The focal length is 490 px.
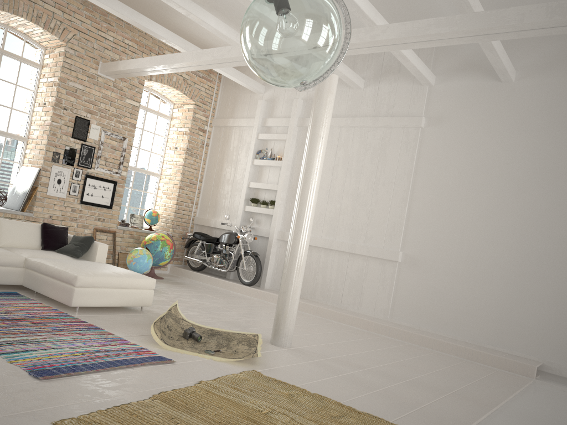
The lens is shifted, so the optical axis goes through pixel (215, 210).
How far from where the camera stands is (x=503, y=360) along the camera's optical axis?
6.44 meters

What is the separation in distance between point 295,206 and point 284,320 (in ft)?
4.19

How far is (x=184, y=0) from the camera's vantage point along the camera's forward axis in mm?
6880

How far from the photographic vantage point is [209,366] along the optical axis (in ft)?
13.8

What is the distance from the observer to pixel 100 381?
11.0 ft

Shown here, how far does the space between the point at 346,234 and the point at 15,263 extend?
5.50 metres

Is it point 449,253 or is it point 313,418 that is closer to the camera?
point 313,418

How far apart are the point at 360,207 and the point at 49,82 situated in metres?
5.80

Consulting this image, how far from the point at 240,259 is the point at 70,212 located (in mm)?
3310

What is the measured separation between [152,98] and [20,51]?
3.01 meters

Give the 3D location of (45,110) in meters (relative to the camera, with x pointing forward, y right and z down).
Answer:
(8.36, -2.88, -1.69)

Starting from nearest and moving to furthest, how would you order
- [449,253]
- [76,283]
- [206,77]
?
[76,283]
[449,253]
[206,77]

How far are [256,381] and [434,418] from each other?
143 cm

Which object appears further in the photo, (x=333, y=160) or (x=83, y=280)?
(x=333, y=160)

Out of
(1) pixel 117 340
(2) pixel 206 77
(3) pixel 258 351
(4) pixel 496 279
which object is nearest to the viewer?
(1) pixel 117 340

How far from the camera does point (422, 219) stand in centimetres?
792

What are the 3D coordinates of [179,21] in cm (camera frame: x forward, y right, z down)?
(911, -66, -347)

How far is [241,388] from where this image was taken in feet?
12.3

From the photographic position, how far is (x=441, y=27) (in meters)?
4.95

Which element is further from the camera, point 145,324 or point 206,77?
point 206,77

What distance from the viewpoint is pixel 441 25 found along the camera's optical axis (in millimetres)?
4949

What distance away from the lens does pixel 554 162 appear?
688 centimetres

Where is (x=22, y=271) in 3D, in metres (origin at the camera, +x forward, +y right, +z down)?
(5.86, -2.28, 0.73)
